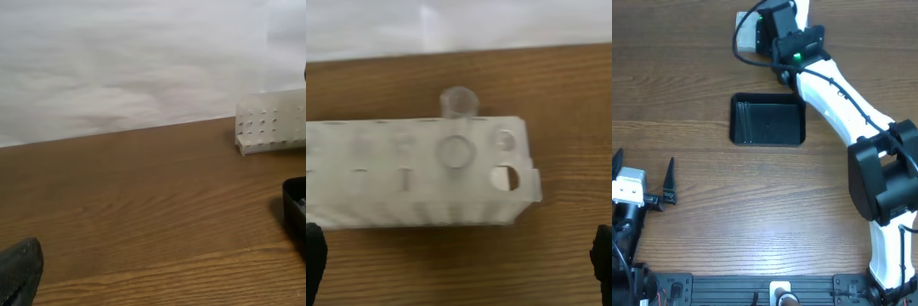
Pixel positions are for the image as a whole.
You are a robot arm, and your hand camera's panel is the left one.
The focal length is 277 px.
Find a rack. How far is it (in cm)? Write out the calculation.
Position in the image: (291, 123)
Opposite edges: (287, 90), (293, 147)
Apparent size = √((293 - 287)² + (147 - 90)²) = 57 px
True size ≈ 10.3 cm
Depth = focal length × true size / apparent size = 277 × 10.3 / 57 = 50.1 cm
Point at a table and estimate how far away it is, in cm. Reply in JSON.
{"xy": [282, 166], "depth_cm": 45.8}
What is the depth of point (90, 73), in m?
0.566
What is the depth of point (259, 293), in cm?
26.6
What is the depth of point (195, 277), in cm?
28.8
